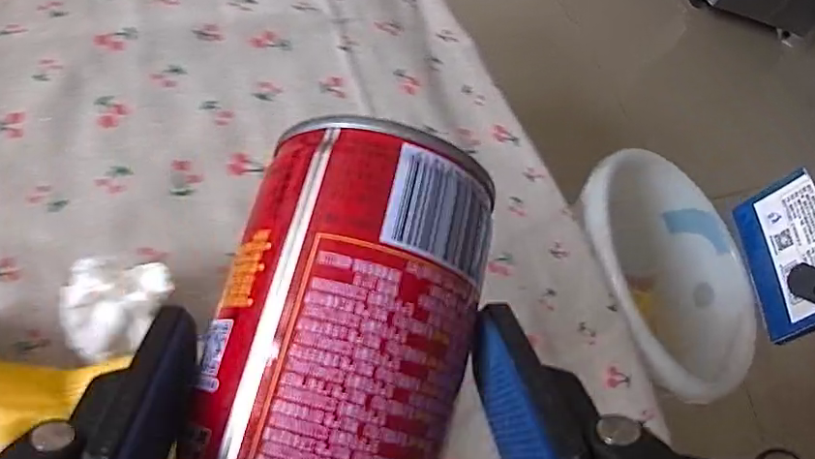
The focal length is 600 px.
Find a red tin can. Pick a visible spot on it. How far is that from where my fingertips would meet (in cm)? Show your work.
Where the fingertips would meet: pixel (329, 323), depth ≈ 13.1 cm
Red tin can: pixel (337, 344), depth ≈ 9.0 cm
Ahead = object depth − fingertip depth = 9.0 − 13.1 = -4.1 cm
Right of the fingertips ≈ 0.1 cm
Down from the fingertips ≈ -0.7 cm
Total distance = √(ahead² + right² + down²) = √((-4.1)² + 0.1² + (-0.7)²) = 4.2 cm
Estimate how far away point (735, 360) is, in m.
0.338
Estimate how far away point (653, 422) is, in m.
0.259
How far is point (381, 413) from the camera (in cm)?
8.8
